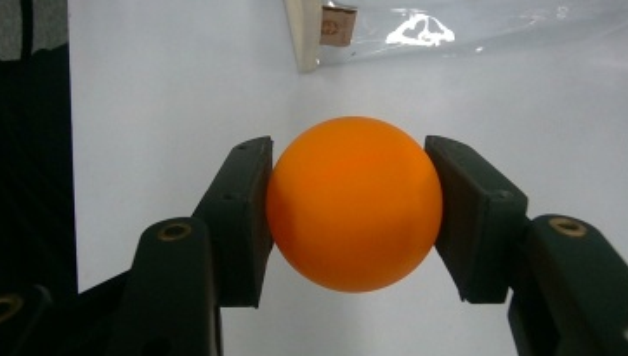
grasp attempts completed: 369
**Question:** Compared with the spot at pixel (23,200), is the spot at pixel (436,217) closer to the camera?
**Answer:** Yes.

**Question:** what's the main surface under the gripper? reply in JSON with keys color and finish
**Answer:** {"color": "white", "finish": "plain"}

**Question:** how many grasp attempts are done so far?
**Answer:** 369 grasp attempts have been completed.

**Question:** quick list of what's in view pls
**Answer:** orange ball, black gripper fingers, clear plastic, small brown piece, beige edged item

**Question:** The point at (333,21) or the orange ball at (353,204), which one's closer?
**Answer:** The orange ball.

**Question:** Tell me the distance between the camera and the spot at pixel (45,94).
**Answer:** 36.9 cm.

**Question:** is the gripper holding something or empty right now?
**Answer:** holding something

